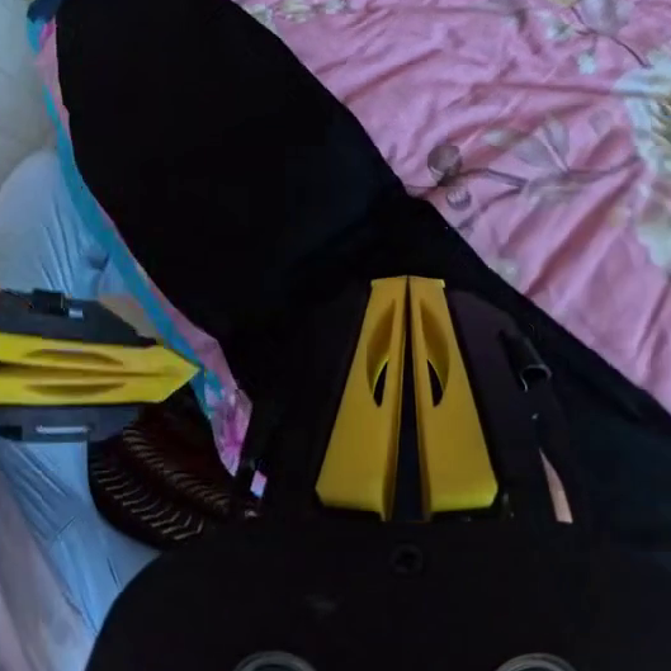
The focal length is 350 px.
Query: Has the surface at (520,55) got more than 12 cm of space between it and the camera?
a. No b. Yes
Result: b
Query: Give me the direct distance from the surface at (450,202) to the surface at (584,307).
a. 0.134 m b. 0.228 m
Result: a
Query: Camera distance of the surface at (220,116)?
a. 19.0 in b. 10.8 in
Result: b
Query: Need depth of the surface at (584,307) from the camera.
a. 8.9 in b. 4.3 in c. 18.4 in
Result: a
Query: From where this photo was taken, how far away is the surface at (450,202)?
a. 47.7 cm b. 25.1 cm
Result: b
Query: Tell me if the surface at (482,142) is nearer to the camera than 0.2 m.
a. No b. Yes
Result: a
